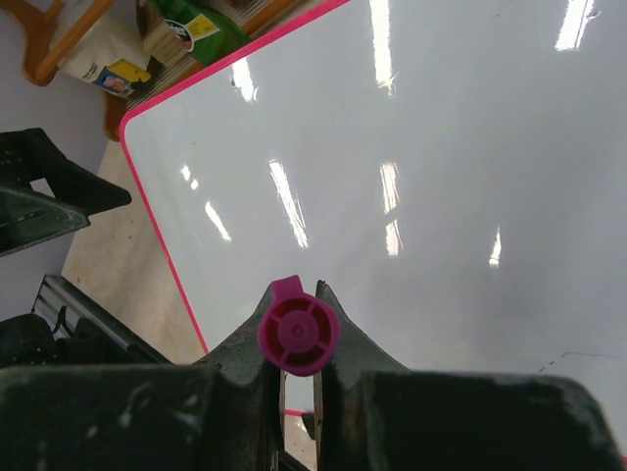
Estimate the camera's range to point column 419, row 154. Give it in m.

0.207

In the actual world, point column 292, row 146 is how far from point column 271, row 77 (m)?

0.042

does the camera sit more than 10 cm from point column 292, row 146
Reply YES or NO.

YES

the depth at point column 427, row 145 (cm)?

20.3

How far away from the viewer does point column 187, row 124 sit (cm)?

27.5

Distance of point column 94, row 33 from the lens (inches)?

23.2

